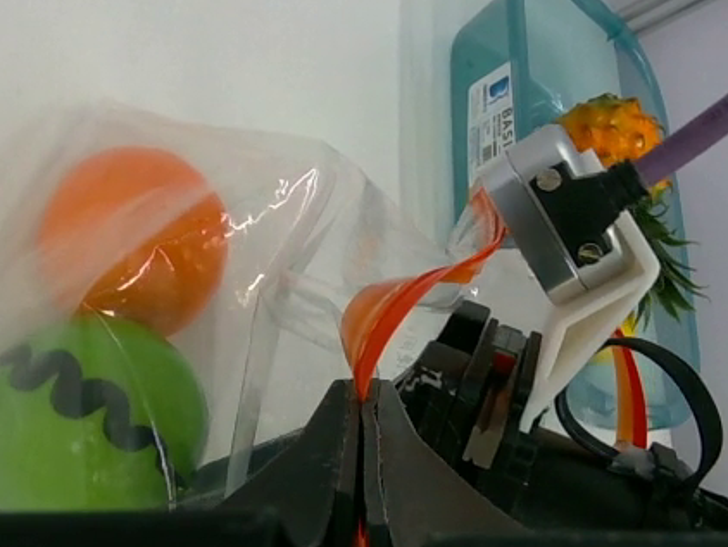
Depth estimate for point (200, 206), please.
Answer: 13.4 inches
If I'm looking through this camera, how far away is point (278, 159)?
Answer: 15.9 inches
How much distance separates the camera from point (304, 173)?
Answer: 16.3 inches
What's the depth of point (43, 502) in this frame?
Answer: 8.8 inches
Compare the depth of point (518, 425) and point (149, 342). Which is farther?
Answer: Point (149, 342)
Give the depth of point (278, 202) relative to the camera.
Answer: 15.5 inches
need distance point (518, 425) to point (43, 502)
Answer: 6.4 inches
